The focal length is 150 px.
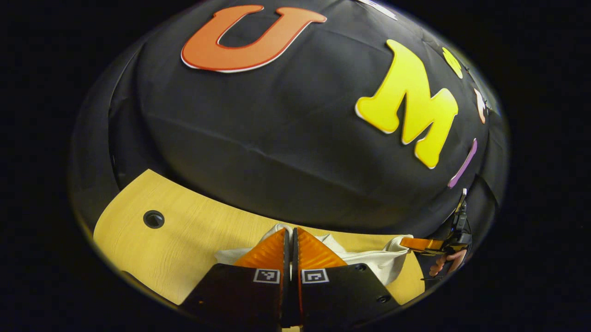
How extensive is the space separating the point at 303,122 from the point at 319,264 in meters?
0.24

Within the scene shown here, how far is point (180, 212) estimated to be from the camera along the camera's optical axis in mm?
241

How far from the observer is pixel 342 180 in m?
0.32

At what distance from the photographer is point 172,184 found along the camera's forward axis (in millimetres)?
285

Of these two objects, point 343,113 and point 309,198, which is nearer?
point 343,113

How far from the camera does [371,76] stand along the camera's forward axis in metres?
0.21

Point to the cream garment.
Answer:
(378, 260)

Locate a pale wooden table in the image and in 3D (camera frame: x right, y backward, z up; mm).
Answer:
[184, 240], at (-214, -194, -158)

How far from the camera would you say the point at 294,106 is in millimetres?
239

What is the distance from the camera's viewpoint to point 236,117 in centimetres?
24.1

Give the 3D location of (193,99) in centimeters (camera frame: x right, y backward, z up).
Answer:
(-20.1, -21.0, 15.5)

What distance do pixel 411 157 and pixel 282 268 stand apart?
39.8 centimetres

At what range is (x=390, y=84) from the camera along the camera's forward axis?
212 mm

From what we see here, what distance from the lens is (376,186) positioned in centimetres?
33.6

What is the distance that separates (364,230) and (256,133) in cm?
49.6

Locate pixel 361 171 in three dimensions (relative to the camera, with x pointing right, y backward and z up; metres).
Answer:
(0.151, -0.311, -0.008)

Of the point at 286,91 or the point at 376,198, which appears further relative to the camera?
the point at 376,198

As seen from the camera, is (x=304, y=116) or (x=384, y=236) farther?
(x=384, y=236)

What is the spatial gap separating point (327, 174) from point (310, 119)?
136 mm
